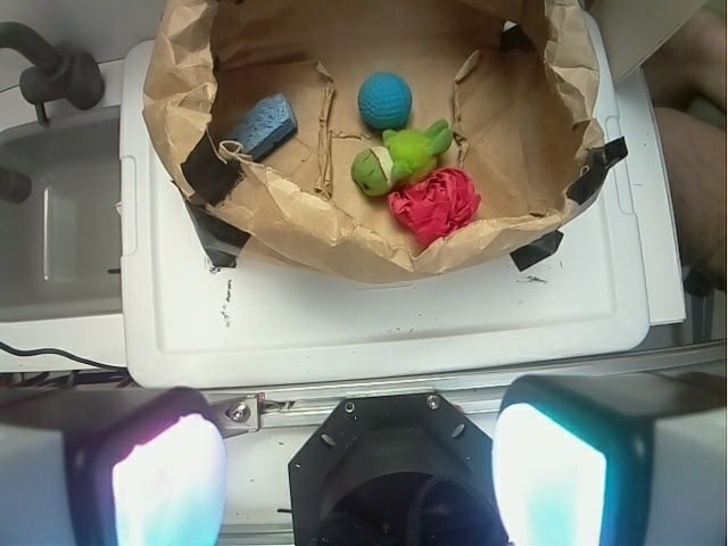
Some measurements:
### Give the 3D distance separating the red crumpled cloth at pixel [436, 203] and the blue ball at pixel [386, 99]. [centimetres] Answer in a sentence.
A string stretched from the red crumpled cloth at pixel [436, 203] to the blue ball at pixel [386, 99] would measure 8 centimetres.

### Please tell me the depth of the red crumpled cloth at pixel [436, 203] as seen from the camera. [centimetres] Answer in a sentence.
The red crumpled cloth at pixel [436, 203] lies at roughly 26 centimetres from the camera.

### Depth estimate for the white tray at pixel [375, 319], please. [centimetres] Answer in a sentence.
The z-distance from the camera to the white tray at pixel [375, 319] is 28 centimetres.

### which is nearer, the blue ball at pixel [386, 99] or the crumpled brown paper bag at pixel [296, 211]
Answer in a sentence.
Of the blue ball at pixel [386, 99] and the crumpled brown paper bag at pixel [296, 211], the one in front from the camera's view is the crumpled brown paper bag.

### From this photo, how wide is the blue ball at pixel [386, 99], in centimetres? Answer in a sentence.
The true width of the blue ball at pixel [386, 99] is 4 centimetres.

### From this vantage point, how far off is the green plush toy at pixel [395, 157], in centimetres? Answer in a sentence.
The distance between the lens and the green plush toy at pixel [395, 157] is 26 centimetres.

